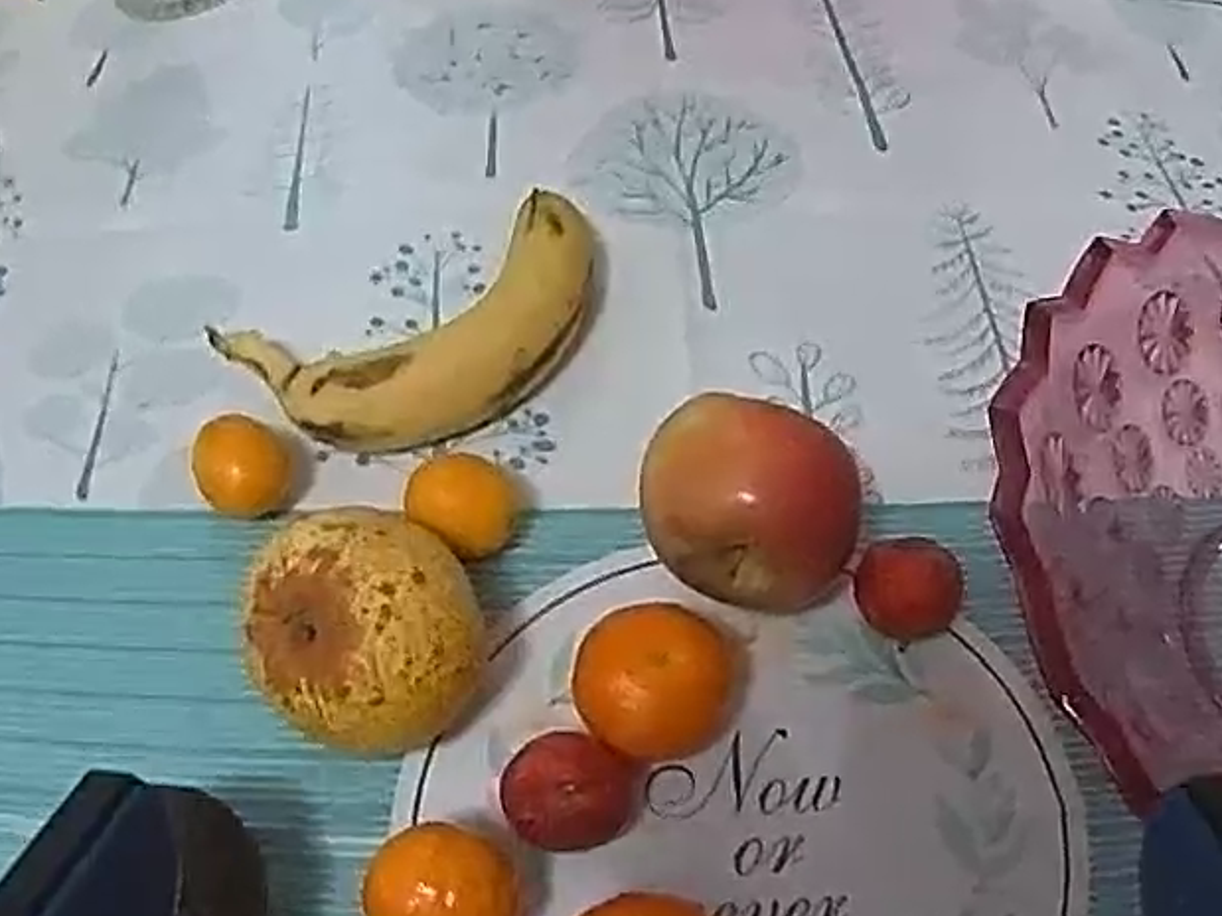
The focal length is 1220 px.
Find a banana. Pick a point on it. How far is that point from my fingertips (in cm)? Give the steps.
Where the fingertips would meet: at (641, 767), depth ≈ 13.1 cm
Banana: at (415, 391), depth ≈ 39.3 cm
Forward = object depth − fingertip depth = 39.3 − 13.1 = 26.2 cm
Right of the fingertips ≈ -7.4 cm
Down from the fingertips ≈ -5.4 cm
Distance = √(forward² + right² + down²) = √(26.2² + (-7.4)² + (-5.4)²) = 27.8 cm
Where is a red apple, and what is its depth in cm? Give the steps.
Position in the image: (745, 480)
Edges: (640, 475), (857, 529)
Size in pixels = √((857 − 640)² + (529 − 475)²) = 224 px
Actual size ≈ 6.5 cm
Distance = focal length × actual size ÷ size in pixels = 1220 × 6.5 ÷ 224 = 35.4 cm
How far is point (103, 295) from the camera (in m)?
0.447
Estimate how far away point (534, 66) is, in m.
0.539
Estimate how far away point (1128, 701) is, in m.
0.323
